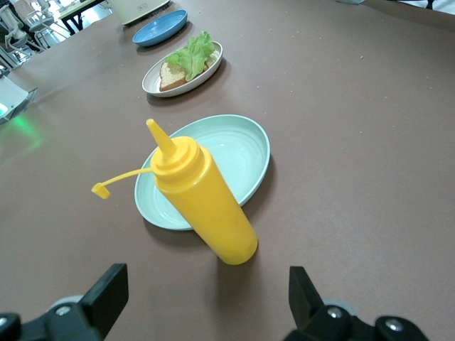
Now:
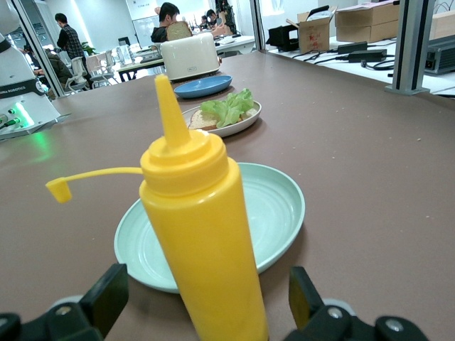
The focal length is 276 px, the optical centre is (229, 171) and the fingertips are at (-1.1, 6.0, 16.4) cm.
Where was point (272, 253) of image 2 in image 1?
[251, 186]
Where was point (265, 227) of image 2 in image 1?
[244, 167]
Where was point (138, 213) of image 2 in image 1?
[145, 178]
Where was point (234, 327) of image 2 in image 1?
[232, 242]
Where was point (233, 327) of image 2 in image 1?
[231, 242]
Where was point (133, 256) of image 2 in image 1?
[153, 211]
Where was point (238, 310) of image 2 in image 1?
[232, 233]
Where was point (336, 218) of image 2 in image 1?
[296, 147]
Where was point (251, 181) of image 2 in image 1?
[227, 129]
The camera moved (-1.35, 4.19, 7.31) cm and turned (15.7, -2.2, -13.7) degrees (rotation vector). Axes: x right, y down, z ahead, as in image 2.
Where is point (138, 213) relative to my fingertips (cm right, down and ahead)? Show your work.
In image 1: (145, 178)
Lens distortion: small
With the camera's turn undone = (145, 178) rotated by (-15.7, 2.2, 13.7) degrees = (145, 235)
Shift in y = 235 - 213 = 22 px
Pixels from centre = 235 - 171 = 64 px
Depth = (focal length × move down - pixels from centre × move ahead) / shift = (276 × 4.19 - 64 × 7.31) / 22 = (1156.44 - 467.84) / 22 = 688.6 / 22 = 31.3 cm
Right of the camera = (x - centre x) × depth / focal length = (138 - 229) × 31.3 / 276 = -10.3 cm
Down from the camera = (y - centre y) × depth / focal length = (213 - 171) × 31.3 / 276 = 4.8 cm
Offset = (right, down, depth) - fingertips = (-10.3, 4.8, 31.3) - (-1.1, 6.0, 16.4) = (-9.2, -1.2, 14.9) cm
Between the fingers? no
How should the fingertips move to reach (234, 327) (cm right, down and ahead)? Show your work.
In image 1: (232, 242)
Lens distortion: small, but the shift is too small to rely on once the turn is undone
Depth ≈ 15.0 cm
Right of the camera = (x - centre x) × depth / focal length = (234 - 229) × 15.0 / 276 = 0.3 cm
Down from the camera = (y - centre y) × depth / focal length = (327 - 171) × 15.0 / 276 = 8.5 cm
Offset = (right, down, depth) - fingertips = (0.3, 8.5, 15.0) - (-1.1, 6.0, 16.4) = (1.4, 2.5, -1.4) cm
Between the fingers? no
